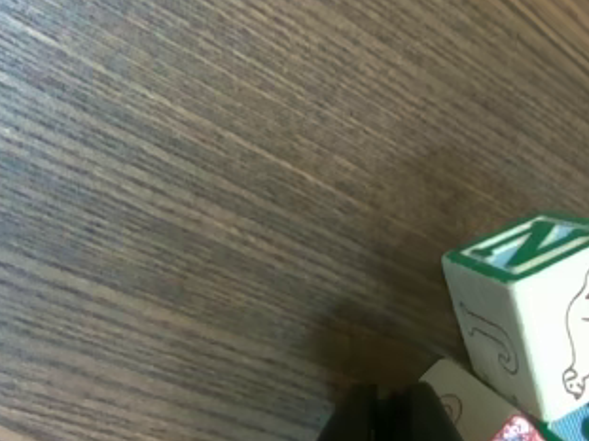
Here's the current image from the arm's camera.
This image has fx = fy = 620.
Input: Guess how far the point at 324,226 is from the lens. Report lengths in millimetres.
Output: 127 mm or so.
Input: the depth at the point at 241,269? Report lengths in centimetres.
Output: 12.5 cm, roughly.
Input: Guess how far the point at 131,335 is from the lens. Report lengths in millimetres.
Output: Looks like 122 mm.
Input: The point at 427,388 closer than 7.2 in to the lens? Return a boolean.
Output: true
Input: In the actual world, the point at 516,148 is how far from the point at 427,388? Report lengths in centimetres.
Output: ~7.1 cm
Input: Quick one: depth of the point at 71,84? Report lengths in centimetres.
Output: 11.4 cm, roughly.
